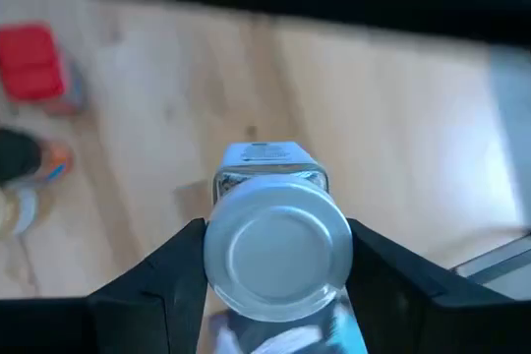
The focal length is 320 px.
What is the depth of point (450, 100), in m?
0.467
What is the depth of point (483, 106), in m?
0.478
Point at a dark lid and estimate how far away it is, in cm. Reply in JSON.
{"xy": [6, 150], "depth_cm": 25.7}
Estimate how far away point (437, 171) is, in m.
0.461
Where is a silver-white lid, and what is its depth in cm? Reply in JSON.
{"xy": [279, 239], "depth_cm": 9.0}
